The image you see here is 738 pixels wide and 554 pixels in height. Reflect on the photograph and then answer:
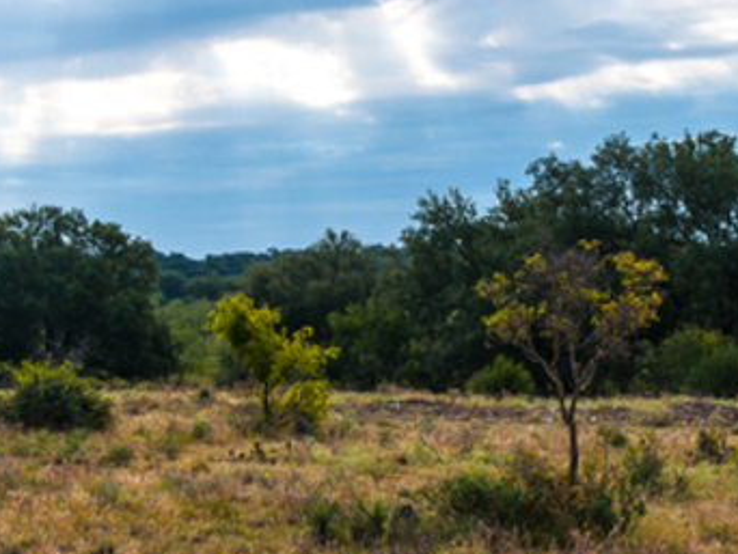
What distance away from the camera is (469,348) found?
158 ft

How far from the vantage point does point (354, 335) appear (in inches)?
2246

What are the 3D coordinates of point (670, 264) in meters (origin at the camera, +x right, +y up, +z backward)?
(14.58, 0.59, -45.19)

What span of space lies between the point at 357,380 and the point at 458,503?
156 feet

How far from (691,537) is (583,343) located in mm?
3383

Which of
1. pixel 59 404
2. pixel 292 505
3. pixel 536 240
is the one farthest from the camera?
pixel 536 240

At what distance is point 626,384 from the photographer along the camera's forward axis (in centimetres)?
4658

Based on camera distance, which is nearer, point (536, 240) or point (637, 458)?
point (637, 458)

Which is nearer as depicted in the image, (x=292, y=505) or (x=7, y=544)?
(x=7, y=544)

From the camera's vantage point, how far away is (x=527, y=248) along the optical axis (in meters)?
46.4

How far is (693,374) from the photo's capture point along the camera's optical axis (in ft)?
121

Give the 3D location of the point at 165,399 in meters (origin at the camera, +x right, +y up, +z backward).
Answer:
(-6.00, -3.62, -29.49)

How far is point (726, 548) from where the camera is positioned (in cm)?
982

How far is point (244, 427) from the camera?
21.1 metres

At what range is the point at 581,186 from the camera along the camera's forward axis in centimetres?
4951

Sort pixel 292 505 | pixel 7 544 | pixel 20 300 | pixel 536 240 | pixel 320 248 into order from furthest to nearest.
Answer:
pixel 320 248 > pixel 20 300 > pixel 536 240 > pixel 292 505 > pixel 7 544

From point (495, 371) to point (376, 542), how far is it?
32.3m

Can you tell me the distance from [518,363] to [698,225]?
12.2 m

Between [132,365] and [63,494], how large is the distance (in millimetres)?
46629

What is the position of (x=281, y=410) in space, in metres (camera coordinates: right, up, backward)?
(-1.89, -2.94, -21.66)

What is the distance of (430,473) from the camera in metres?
15.7

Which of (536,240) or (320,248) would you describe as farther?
(320,248)

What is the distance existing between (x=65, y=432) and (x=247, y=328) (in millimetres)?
4075
